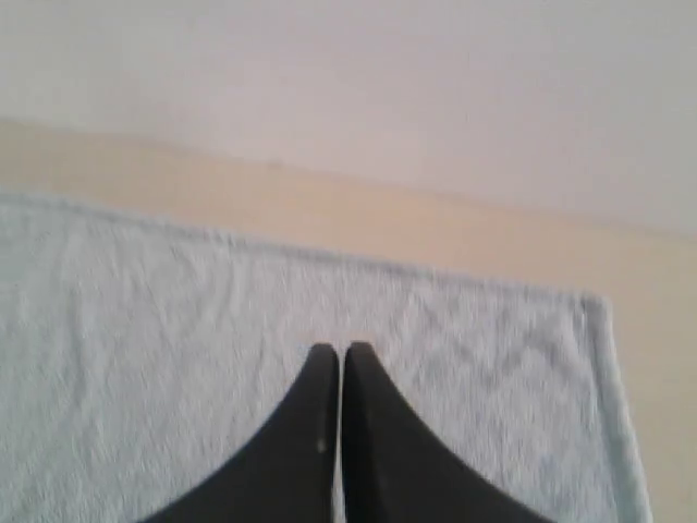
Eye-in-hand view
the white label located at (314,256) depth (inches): not in frame
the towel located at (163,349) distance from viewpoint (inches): 18
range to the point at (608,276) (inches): 22
